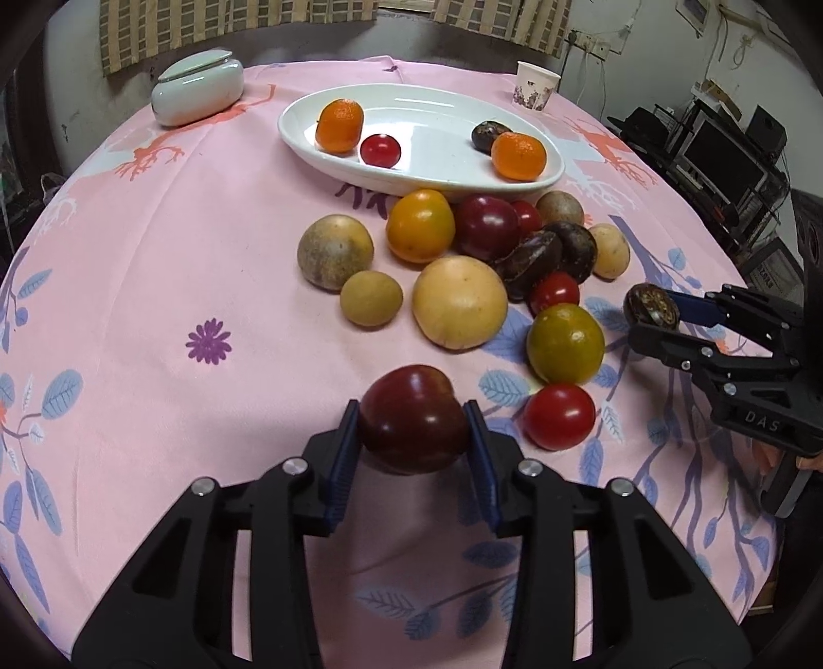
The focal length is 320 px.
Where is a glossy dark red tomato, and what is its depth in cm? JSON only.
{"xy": [412, 420], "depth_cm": 9.7}
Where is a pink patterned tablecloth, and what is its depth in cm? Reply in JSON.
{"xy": [154, 247], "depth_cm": 15.3}
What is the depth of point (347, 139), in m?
0.206
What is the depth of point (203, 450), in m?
0.105
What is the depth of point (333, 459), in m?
0.083
